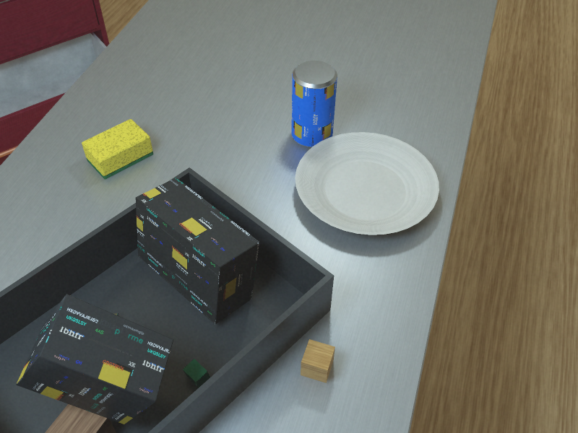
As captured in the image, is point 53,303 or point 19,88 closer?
point 53,303

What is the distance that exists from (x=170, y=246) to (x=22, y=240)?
0.248m

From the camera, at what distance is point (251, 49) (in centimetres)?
117.2

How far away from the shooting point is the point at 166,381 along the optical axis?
73.0 cm

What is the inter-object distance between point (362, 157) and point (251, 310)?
319mm

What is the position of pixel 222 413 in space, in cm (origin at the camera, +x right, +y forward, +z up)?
(-7.4, 70.8, -22.1)

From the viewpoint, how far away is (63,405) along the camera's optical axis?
2.331 feet

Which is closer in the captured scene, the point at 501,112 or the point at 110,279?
the point at 110,279

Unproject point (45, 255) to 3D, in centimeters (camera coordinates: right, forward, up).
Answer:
(-32.9, 85.3, -5.2)

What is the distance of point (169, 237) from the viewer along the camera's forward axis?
29.64 inches

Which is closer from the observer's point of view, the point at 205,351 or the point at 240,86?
the point at 205,351

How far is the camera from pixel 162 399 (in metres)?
0.716

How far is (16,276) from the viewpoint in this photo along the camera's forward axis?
0.829 m

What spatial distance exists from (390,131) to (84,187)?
1.590 ft

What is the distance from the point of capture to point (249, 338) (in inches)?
30.24

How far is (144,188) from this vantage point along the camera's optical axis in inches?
36.85

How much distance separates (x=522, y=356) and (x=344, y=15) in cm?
86.1

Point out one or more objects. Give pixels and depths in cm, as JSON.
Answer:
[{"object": "sponge", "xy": [118, 149], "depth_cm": 93.6}, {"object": "box", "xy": [97, 361], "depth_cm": 59.1}]
